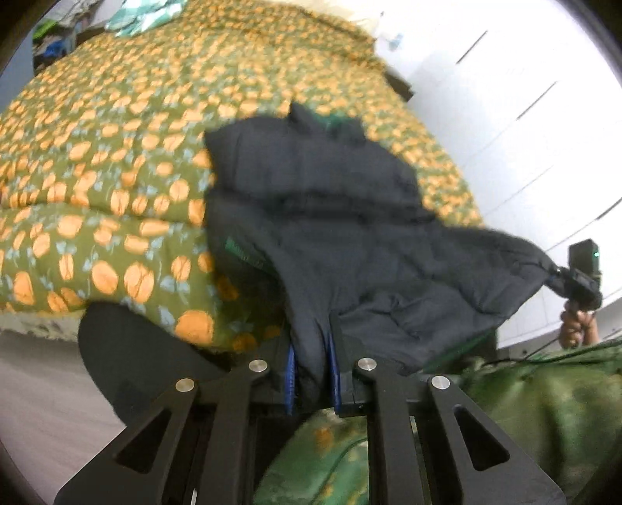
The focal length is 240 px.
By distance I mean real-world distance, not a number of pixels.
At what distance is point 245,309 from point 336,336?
21.9cm

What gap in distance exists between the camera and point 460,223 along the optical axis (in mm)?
671

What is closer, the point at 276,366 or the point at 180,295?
the point at 276,366

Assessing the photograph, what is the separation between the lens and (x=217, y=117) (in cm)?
43.0

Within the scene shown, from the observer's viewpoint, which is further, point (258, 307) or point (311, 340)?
point (258, 307)

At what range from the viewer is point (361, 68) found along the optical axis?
3.374 feet

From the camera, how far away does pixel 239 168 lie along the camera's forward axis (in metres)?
0.329

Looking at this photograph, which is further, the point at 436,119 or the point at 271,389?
the point at 436,119

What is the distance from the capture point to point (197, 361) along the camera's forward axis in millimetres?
243

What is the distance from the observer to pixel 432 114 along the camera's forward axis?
1.520 m

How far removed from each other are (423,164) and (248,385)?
0.843m

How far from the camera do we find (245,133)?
36.3cm

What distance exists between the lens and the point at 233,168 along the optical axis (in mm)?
330

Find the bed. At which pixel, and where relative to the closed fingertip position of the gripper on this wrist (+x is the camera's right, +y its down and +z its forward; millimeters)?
(117, 155), offset (-338, -217, 167)

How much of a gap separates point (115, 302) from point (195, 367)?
0.410 feet

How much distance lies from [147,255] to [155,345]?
10.8cm

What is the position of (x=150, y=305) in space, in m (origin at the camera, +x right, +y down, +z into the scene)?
(-0.182, 0.053, 0.232)

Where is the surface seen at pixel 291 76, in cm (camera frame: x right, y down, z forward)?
(-5.9, -64.3, 67.3)
